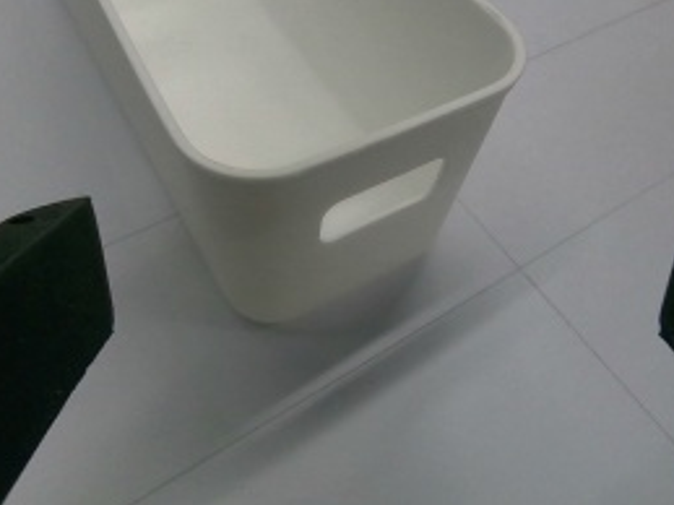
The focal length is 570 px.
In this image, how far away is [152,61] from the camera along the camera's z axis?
0.275 meters

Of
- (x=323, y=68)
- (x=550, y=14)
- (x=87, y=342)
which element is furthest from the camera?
(x=550, y=14)

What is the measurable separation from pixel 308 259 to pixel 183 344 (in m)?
0.065

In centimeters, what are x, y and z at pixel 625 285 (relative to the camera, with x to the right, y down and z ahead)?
(11.6, 1.3, 22.4)

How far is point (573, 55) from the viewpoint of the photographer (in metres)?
0.297

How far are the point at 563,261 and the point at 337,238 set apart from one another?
11.2 cm

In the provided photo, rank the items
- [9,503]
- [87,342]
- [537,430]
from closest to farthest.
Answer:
[87,342], [9,503], [537,430]

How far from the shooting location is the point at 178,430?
0.184m

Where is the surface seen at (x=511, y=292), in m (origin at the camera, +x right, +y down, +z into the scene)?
(0.068, 0.016, 0.219)

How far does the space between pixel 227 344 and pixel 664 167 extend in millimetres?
212

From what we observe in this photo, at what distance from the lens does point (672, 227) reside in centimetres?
24.0

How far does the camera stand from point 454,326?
0.210m

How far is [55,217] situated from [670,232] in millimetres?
242

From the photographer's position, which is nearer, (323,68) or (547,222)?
(547,222)

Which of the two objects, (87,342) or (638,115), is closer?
(87,342)

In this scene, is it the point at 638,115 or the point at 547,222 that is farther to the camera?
the point at 638,115

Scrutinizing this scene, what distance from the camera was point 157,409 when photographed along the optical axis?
0.188 metres

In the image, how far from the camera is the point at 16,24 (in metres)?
0.285

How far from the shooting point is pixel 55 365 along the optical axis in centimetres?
7.6

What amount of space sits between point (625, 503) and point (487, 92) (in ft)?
0.457

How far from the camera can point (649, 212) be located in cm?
24.4

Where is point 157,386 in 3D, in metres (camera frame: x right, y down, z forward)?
(-0.061, 0.046, 0.192)

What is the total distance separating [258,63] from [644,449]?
231 millimetres
